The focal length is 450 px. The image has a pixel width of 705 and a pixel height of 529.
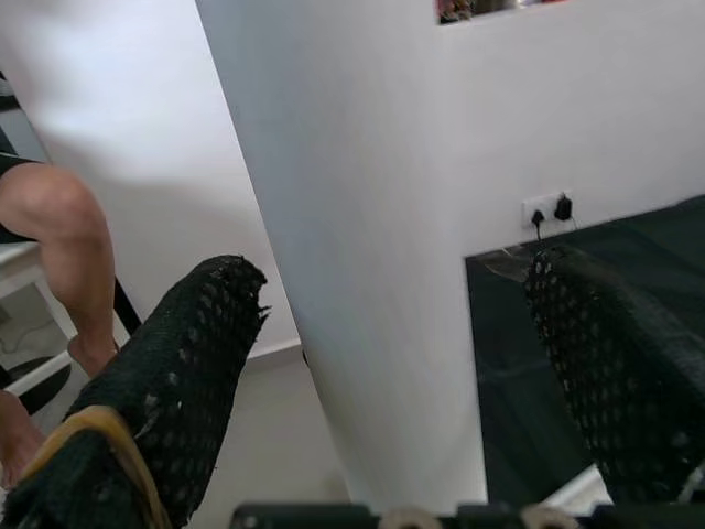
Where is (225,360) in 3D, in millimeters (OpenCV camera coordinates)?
(-23, 19, 80)

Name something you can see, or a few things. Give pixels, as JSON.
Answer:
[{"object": "leg", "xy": [79, 248]}]

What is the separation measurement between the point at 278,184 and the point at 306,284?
19 millimetres

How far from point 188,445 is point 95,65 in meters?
0.989

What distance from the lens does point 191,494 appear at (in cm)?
6.7

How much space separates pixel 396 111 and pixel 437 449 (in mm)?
67

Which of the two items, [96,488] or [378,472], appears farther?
[378,472]

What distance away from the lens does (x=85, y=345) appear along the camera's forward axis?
894mm

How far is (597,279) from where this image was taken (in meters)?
0.080

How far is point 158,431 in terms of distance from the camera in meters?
0.061

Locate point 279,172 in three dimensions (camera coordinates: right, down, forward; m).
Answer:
(-0.013, -0.015, 0.079)

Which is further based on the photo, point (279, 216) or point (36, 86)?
point (36, 86)

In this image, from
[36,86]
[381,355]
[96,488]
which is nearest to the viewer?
[96,488]

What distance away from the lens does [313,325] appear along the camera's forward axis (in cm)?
8.5

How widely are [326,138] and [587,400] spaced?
0.062m

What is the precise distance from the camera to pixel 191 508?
0.221 feet

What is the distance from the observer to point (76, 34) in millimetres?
818

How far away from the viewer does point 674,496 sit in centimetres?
5.9
